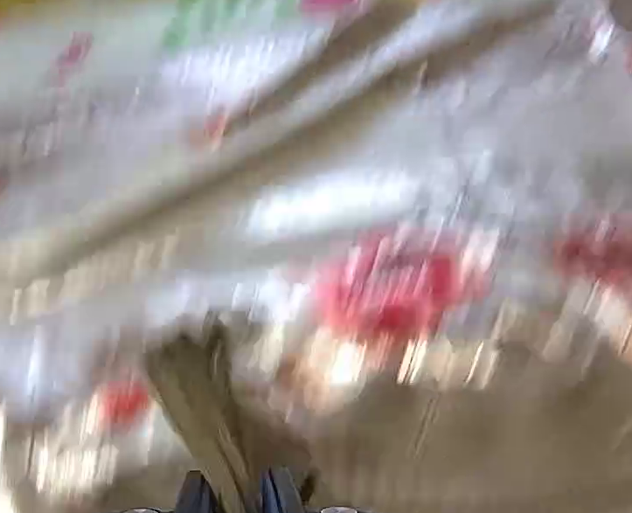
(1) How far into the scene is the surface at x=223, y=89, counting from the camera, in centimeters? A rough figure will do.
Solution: Approx. 60cm
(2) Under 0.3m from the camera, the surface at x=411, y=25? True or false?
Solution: False
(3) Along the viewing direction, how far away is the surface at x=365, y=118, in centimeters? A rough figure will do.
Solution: Approx. 51cm
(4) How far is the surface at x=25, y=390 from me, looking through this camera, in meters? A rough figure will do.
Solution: Approx. 0.33m
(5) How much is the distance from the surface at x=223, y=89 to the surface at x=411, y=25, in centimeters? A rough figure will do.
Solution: Approx. 20cm
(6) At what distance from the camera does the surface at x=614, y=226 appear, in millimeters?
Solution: Approx. 356mm
